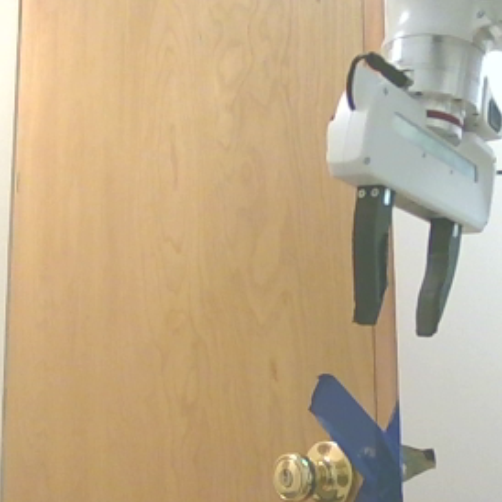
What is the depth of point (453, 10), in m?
0.556
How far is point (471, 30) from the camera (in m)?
0.556
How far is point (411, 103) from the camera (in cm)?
54.5
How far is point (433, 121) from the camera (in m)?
0.562
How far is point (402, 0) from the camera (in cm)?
57.0
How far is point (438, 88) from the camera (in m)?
0.548
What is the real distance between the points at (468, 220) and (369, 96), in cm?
17.0
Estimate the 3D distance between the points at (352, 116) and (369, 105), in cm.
1.4
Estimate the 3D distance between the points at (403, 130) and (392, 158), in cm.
3.0
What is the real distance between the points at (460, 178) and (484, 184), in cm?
4.1
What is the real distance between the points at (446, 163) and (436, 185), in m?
0.024
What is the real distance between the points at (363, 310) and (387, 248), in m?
0.050
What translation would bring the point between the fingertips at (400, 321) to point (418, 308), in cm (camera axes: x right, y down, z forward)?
2.3, -1.1, 3.6
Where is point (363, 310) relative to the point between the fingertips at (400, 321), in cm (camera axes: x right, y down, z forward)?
-3.4, -0.8, -3.2
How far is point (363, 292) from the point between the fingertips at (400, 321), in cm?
5.2
